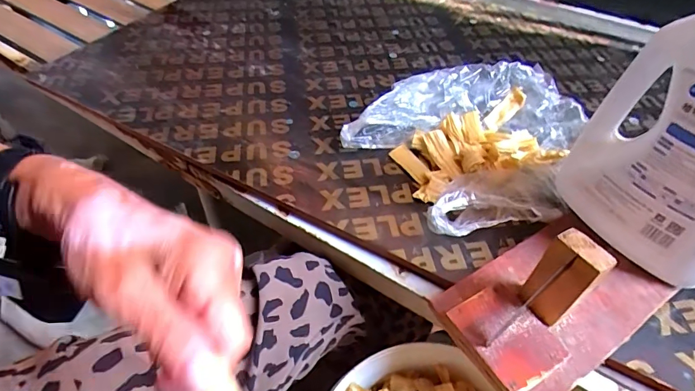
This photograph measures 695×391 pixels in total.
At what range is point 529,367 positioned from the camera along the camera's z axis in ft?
1.089

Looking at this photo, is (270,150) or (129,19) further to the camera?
(129,19)

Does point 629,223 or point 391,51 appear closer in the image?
point 629,223

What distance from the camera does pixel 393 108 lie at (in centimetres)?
54.6

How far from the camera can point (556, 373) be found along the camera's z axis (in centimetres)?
33.9

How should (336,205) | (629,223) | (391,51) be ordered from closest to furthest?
(629,223)
(336,205)
(391,51)

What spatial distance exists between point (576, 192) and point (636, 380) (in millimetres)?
184

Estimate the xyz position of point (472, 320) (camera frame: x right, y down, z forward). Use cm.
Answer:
(10.6, 10.6, 35.8)

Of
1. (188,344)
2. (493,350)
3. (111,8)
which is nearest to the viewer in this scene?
(188,344)

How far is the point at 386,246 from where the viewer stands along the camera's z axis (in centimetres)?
43.8

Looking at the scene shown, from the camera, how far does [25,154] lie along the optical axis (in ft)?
0.769

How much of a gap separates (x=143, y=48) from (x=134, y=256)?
2.046 ft

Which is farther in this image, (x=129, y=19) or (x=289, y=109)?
(x=129, y=19)

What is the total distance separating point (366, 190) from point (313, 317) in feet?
0.508

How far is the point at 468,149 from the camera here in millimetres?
511

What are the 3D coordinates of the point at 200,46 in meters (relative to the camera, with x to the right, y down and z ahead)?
(-0.241, -0.245, 0.689)

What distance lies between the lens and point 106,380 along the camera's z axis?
0.349 metres

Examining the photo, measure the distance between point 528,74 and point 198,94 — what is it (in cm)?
46.3

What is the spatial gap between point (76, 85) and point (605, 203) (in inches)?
27.53

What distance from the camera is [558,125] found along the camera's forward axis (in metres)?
0.552

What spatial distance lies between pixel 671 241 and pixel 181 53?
690 millimetres

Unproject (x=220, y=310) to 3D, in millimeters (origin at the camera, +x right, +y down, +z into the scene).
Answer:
(-56, 51, 186)

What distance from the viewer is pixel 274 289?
0.414 m
